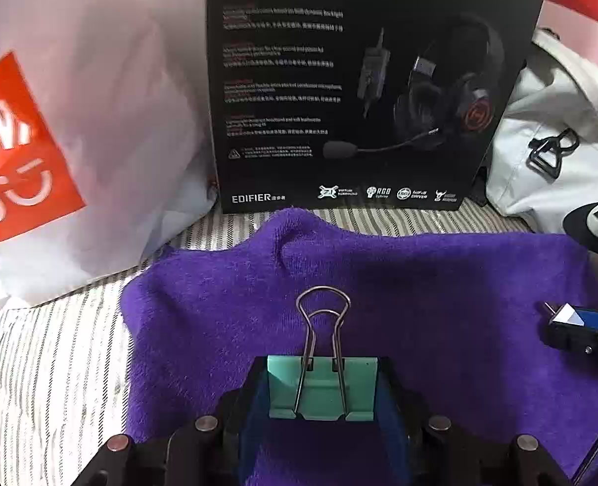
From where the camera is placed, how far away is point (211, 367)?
140 mm

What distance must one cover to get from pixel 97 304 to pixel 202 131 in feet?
0.450

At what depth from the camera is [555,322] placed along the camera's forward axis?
0.143 m

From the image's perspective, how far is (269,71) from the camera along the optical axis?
6.14 inches

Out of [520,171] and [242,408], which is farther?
[520,171]

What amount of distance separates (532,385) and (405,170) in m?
0.181

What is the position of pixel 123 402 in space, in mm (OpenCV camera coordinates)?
(-102, 85, 133)

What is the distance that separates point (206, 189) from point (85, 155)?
0.114m

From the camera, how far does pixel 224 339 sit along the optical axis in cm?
15.0

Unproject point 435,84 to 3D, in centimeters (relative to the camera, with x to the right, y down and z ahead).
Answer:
(8.5, -10.8, 16.6)

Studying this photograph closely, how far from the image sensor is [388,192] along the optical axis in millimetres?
234

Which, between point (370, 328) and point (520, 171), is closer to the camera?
point (370, 328)

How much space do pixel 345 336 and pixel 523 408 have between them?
124 mm

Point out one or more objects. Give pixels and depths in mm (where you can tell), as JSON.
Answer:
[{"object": "white Miniso bag", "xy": [29, 142]}, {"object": "purple cloth", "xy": [450, 301], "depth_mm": 178}, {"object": "teal binder clip", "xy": [320, 384], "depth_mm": 101}, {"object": "striped bedding", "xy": [48, 380]}, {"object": "black headset box", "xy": [366, 73], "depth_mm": 161}]

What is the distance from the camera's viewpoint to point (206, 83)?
0.534 feet

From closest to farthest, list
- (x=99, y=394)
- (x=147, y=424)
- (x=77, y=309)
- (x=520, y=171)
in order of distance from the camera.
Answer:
(x=147, y=424) < (x=99, y=394) < (x=77, y=309) < (x=520, y=171)

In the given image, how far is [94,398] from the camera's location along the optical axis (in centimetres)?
13.1

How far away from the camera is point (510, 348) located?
15.5cm
